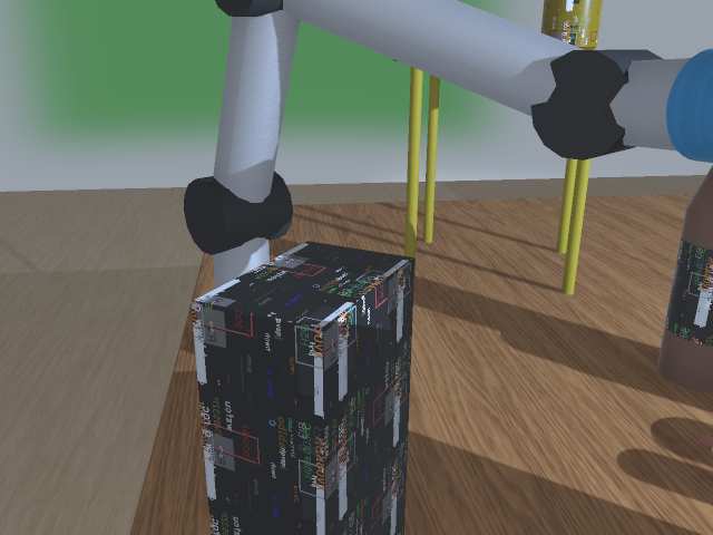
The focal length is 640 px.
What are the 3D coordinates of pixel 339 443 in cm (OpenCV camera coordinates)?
(-0.7, 6.8, 25.0)

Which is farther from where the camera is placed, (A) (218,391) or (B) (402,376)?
(B) (402,376)

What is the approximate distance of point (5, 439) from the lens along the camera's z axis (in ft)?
5.599

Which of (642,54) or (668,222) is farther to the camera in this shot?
(668,222)

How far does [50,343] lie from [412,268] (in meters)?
2.249

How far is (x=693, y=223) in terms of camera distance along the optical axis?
481 millimetres

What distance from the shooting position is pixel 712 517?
37.1 cm

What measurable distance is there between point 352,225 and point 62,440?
1.202 meters

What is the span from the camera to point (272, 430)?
0.809 feet

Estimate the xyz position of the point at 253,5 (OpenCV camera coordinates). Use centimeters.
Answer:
(-6.6, -16.8, 41.1)

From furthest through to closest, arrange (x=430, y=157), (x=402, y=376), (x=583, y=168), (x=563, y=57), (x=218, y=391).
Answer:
(x=430, y=157) → (x=583, y=168) → (x=563, y=57) → (x=402, y=376) → (x=218, y=391)

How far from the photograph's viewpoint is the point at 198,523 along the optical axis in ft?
1.195

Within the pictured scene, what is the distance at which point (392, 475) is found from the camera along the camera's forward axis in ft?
1.035

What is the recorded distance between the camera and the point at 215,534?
0.922ft

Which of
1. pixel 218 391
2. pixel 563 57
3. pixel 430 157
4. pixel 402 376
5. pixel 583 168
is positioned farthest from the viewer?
pixel 430 157

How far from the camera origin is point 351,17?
1.333 feet

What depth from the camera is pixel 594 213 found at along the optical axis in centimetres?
102.3

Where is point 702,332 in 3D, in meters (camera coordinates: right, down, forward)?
(0.265, 0.050, 0.490)

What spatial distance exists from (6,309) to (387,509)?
2.611m

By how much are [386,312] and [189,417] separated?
0.251 m

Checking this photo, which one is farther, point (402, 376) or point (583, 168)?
point (583, 168)

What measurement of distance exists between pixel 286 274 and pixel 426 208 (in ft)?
1.969

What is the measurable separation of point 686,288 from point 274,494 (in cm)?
37.9
